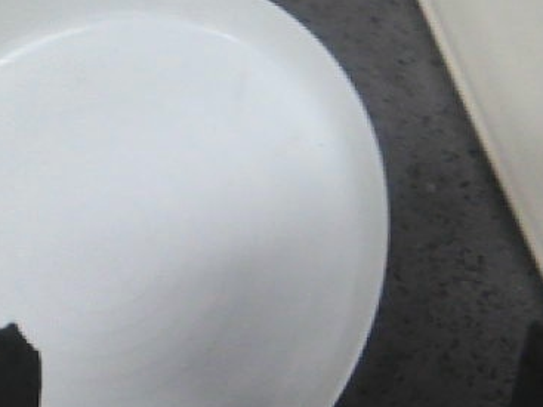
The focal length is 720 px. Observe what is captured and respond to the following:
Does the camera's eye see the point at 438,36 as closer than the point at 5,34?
Yes

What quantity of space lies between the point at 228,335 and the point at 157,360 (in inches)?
0.93

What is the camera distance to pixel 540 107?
0.757ft

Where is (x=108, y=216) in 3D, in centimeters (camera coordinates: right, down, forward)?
(-5.4, 0.4, 24.2)

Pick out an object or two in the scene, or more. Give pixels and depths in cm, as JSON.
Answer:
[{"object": "white plate", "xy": [90, 259], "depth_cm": 23.8}]

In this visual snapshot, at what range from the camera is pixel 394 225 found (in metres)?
0.229

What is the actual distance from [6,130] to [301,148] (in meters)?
0.104

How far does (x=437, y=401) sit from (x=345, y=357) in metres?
0.031

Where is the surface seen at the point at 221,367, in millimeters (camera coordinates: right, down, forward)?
(-15, 51, 222)

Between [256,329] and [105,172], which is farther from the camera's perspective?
[105,172]

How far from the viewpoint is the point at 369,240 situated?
0.215m

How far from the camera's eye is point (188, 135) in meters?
0.248

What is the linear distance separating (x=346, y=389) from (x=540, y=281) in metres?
0.067

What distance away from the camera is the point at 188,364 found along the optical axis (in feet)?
0.734

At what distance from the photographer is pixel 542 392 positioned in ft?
0.338

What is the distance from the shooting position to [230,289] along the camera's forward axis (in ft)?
0.750

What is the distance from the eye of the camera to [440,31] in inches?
9.24
